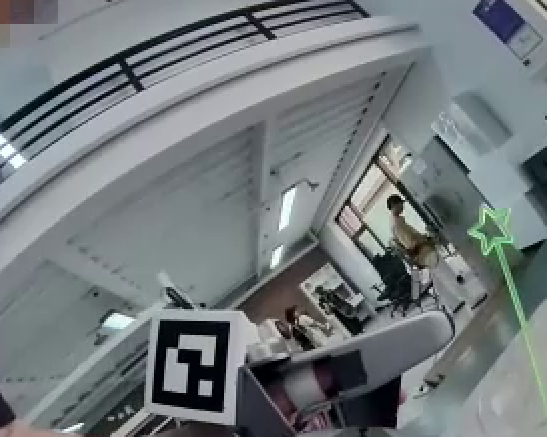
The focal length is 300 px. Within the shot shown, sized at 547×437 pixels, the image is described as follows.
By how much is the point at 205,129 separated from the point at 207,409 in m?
2.183

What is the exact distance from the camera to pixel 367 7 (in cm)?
329.5

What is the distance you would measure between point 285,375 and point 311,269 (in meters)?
5.602

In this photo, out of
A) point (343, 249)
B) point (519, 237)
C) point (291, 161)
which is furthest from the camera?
point (343, 249)

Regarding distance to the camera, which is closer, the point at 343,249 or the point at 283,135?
the point at 283,135

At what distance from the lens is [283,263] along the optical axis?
18.903ft

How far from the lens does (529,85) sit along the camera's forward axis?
2103 millimetres

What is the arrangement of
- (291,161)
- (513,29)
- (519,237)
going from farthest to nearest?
(291,161)
(519,237)
(513,29)

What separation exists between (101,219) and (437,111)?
362.6 cm

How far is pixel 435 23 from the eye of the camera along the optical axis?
267.7 cm

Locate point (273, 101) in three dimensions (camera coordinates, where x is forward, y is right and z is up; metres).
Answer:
(2.361, -0.023, 0.899)

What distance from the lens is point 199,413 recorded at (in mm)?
151

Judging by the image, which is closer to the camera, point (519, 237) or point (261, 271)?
point (519, 237)

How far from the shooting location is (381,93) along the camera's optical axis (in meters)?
3.722

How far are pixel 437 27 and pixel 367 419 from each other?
3.676 meters

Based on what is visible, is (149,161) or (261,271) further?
(261,271)

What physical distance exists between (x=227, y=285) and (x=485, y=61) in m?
5.491

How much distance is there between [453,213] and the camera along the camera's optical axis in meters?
3.149

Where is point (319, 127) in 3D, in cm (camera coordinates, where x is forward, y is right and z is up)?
(377.7, 53.7, 114.7)

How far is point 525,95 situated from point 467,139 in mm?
722

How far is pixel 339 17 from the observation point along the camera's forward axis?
3244 mm

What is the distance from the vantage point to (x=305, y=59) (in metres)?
2.521

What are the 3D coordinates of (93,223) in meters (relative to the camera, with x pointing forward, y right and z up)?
(2.588, -1.550, 0.002)
